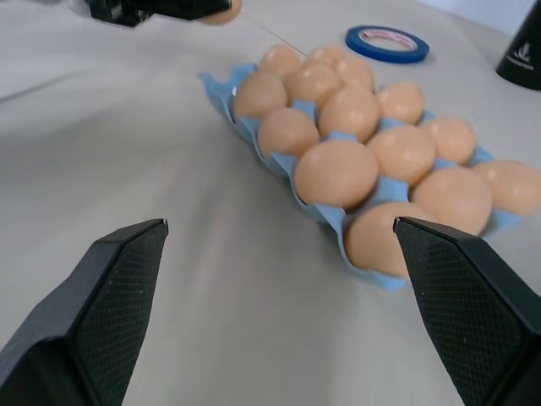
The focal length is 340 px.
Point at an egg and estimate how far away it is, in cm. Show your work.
Location: (335, 173)
Endpoints: (295, 168), (376, 177)
Size in the image = sqrt((376 - 295)^2 + (177 - 168)^2) = 81 px
Actual size: about 4.6 cm
Distance = focal length * actual size / size in the image = 340 * 4.6 / 81 = 19.3 cm
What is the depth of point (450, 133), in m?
0.223
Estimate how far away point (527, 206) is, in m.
0.208
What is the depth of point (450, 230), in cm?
8.3
